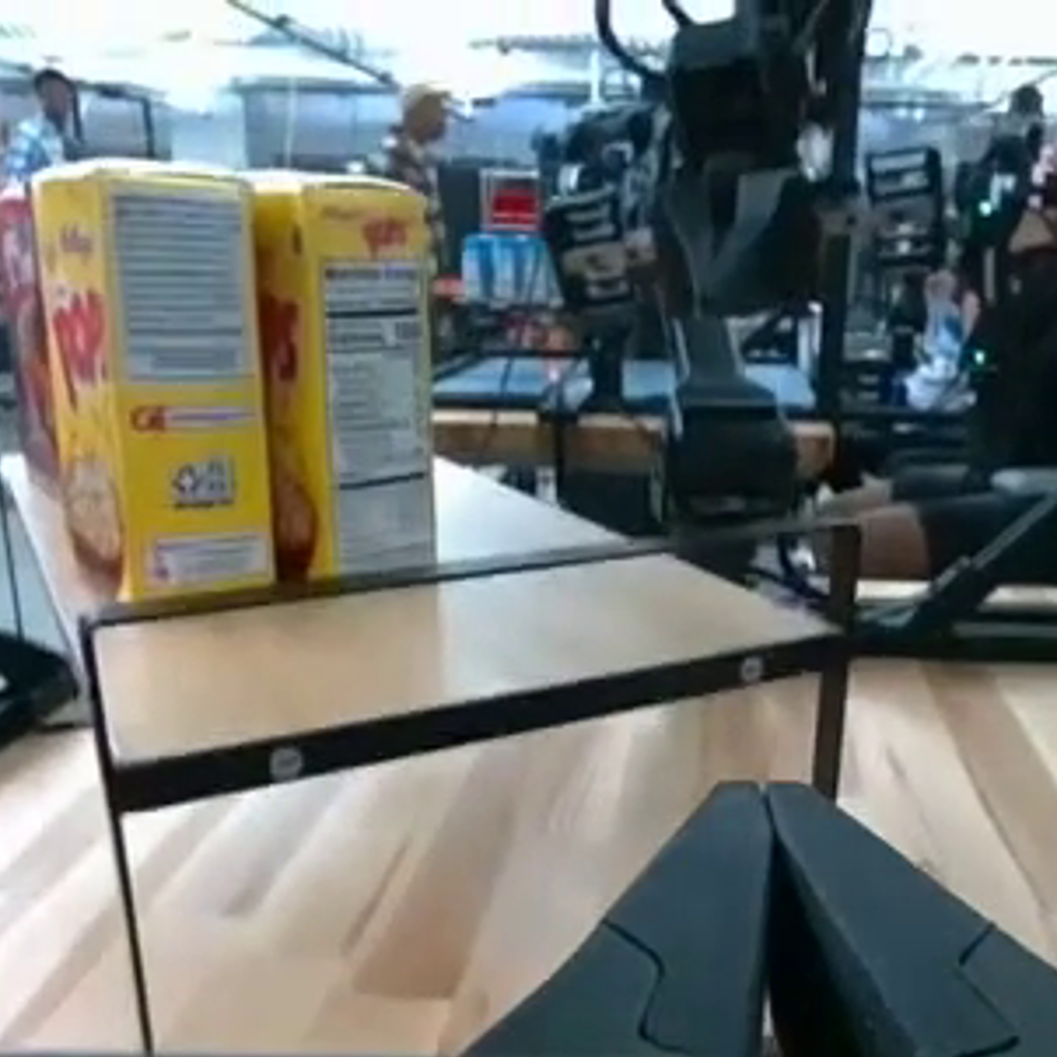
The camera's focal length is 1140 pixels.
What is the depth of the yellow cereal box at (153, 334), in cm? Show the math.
True span: about 11.9 cm
Endpoints: (137, 164), (179, 592)
Span in the image = sqrt((179 - 137)^2 + (592 - 164)^2) = 430 px
Distance from the camera = focal length * true span / span in the image = 1140 * 11.9 / 430 = 31.5 cm
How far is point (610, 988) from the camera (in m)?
0.065
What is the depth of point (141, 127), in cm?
424.9
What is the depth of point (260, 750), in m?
0.251
